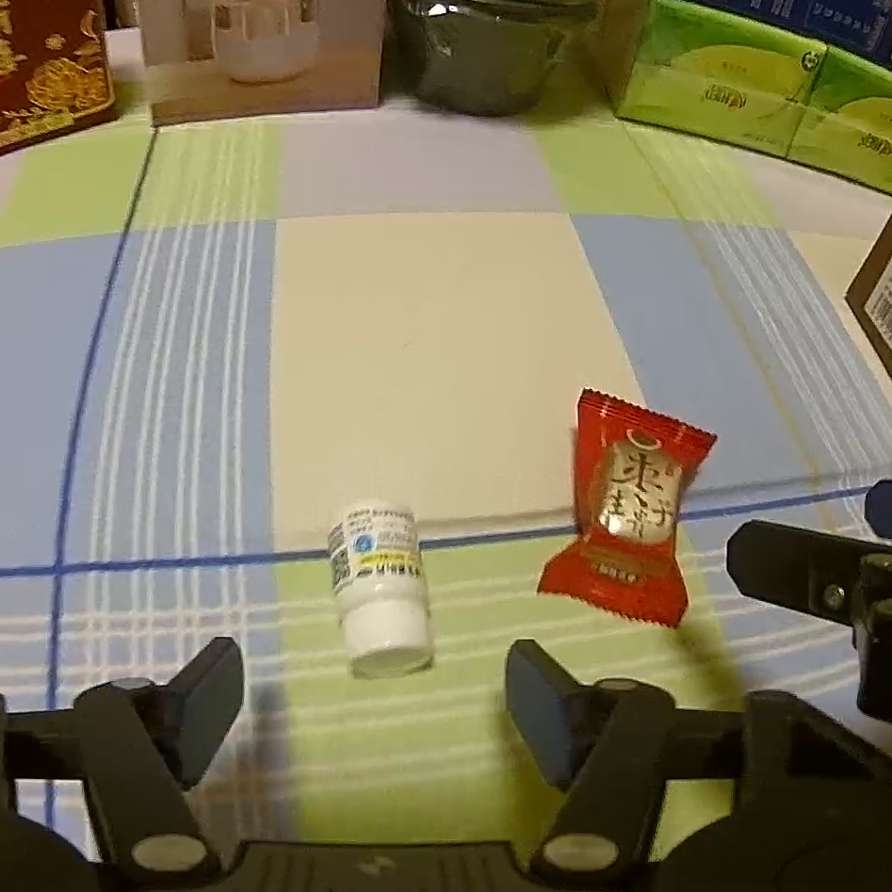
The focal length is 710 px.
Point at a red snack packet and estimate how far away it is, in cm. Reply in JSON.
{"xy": [629, 508], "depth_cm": 20.8}
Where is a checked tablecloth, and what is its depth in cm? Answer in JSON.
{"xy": [438, 297], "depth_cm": 28.2}
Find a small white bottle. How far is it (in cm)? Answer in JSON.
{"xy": [380, 590], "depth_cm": 18.9}
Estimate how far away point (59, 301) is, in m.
0.27
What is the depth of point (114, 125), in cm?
34.6
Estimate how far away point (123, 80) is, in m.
0.38
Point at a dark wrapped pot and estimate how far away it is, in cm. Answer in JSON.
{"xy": [484, 13], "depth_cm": 29.8}
